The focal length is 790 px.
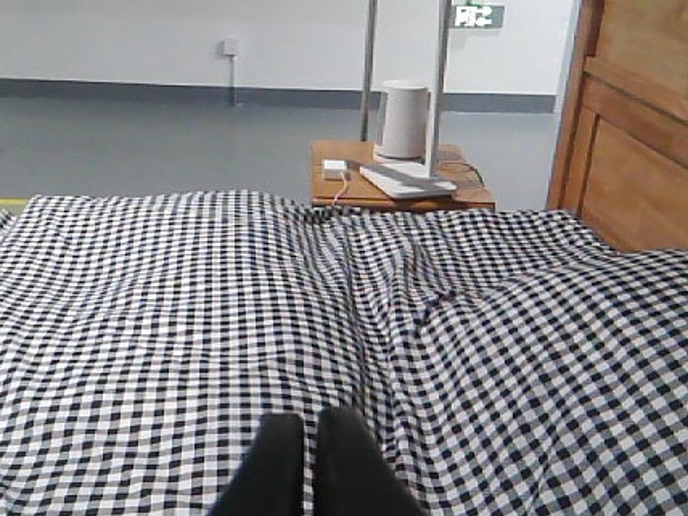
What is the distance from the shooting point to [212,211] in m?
1.320

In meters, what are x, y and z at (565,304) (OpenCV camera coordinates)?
(0.245, 0.052, 0.896)

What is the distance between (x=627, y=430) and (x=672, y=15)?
739mm

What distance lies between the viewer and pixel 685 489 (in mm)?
650

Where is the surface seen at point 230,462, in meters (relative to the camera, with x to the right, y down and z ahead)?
(-0.099, 0.180, 0.700)

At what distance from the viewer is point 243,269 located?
3.651 ft

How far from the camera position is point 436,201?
1.716 metres

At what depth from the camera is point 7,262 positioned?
1159mm

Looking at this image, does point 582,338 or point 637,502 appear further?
point 582,338

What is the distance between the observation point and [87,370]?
0.857 metres

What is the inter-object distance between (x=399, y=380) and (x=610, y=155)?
697mm

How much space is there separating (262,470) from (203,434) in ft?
2.201

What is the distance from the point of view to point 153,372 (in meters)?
0.846

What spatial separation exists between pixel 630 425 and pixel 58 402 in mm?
548

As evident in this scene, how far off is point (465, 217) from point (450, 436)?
73.4 centimetres

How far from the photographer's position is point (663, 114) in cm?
122.4

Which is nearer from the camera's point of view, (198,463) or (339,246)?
(198,463)

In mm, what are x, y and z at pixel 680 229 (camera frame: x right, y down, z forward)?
(484, -41, 1178)

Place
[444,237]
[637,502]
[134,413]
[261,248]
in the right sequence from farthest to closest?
[444,237] → [261,248] → [134,413] → [637,502]

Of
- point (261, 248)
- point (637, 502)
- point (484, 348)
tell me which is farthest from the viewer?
point (261, 248)

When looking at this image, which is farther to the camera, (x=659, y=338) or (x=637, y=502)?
(x=659, y=338)

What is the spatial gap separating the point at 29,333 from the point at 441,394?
49.3cm

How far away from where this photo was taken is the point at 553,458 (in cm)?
74.2
